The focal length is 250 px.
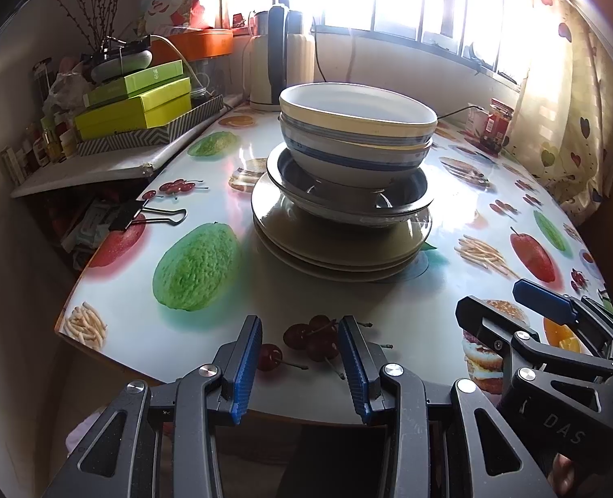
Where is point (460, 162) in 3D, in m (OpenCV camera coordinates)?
(0.270, -0.153, 0.357)

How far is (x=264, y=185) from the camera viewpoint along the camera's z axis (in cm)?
20.3

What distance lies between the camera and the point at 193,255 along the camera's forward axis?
189 mm

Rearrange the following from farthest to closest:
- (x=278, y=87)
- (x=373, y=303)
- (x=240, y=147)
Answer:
(x=278, y=87)
(x=240, y=147)
(x=373, y=303)

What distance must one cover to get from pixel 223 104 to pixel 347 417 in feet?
2.081

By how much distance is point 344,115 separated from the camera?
11.4cm

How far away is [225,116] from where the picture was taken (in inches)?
17.58

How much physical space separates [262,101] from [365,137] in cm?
43.8

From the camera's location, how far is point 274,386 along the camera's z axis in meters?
0.125

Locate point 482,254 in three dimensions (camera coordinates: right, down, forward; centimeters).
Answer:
(17.7, 0.3, 20.5)

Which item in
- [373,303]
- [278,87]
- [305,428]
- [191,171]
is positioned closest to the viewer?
[305,428]

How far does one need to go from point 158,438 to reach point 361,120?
160 mm

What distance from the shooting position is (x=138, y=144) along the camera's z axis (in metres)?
0.360

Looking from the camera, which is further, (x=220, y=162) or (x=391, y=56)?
(x=391, y=56)

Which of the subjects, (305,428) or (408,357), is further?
(408,357)

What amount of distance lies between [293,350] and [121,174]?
0.388m

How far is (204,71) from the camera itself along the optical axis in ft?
1.535

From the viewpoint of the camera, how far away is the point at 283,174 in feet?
0.576

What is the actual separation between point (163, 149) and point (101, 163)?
15.7 centimetres

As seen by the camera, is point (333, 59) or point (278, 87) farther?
point (333, 59)

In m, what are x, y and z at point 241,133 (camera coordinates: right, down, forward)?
(-0.104, -0.188, 0.365)

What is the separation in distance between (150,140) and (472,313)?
19.65 inches

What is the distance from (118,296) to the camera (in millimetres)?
155
